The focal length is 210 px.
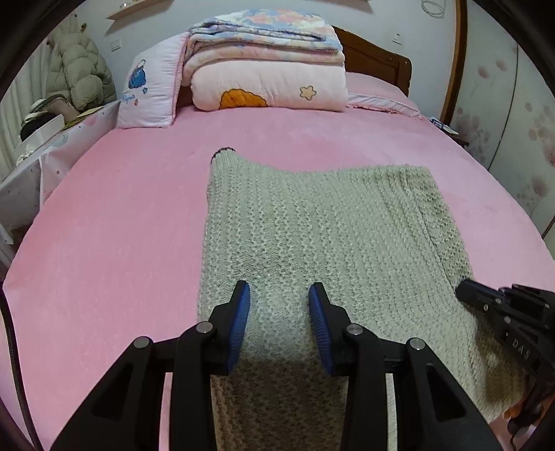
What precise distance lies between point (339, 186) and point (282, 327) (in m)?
0.141

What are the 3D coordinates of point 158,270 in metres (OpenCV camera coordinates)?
(-0.142, 0.043, 0.226)

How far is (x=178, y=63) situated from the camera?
503 millimetres

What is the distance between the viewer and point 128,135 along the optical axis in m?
0.574

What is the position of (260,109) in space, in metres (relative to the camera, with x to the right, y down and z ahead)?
(-0.056, -0.459, 0.680)

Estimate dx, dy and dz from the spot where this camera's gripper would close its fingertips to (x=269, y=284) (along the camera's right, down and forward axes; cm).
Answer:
(-0.3, -0.7, -1.5)

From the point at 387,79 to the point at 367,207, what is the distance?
149.4 cm

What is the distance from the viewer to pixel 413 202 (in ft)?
0.589

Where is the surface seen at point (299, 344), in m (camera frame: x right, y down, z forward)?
(0.012, 0.055, 0.097)

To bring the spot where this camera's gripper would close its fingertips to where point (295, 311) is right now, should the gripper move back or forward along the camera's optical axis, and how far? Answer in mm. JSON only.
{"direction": "back", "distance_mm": 22}

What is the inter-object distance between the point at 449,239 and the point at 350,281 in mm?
124

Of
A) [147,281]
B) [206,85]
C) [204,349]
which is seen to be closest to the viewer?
[204,349]

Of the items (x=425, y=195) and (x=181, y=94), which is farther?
(x=181, y=94)

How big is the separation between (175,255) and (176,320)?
0.280ft

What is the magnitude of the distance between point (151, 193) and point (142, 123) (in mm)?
496

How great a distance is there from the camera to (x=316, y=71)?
61.1 cm

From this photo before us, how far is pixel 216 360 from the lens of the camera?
0.062 meters

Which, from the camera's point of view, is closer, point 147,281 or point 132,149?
point 147,281

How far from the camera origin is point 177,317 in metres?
0.188

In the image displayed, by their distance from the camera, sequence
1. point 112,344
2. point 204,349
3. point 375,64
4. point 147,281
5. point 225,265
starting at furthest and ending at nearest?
1. point 375,64
2. point 147,281
3. point 112,344
4. point 225,265
5. point 204,349

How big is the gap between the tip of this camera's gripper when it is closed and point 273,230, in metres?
0.038

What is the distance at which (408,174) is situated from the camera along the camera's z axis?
0.195m

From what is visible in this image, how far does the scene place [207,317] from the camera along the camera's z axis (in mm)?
103

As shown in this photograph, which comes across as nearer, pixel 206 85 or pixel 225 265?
pixel 225 265

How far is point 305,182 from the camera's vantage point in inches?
7.26

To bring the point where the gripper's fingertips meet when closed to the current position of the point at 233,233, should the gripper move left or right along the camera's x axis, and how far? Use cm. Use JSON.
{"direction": "left", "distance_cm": 2.7}

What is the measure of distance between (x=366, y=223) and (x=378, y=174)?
0.076 meters
